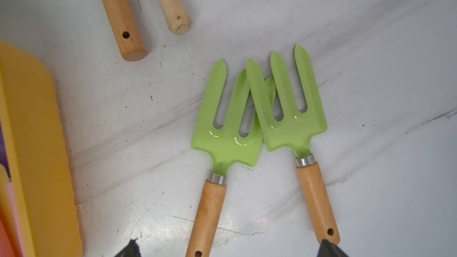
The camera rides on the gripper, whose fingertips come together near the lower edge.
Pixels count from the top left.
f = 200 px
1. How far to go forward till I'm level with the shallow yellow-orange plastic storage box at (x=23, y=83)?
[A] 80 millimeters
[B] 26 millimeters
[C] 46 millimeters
A
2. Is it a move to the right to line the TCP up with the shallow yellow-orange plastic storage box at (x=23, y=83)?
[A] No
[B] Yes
A
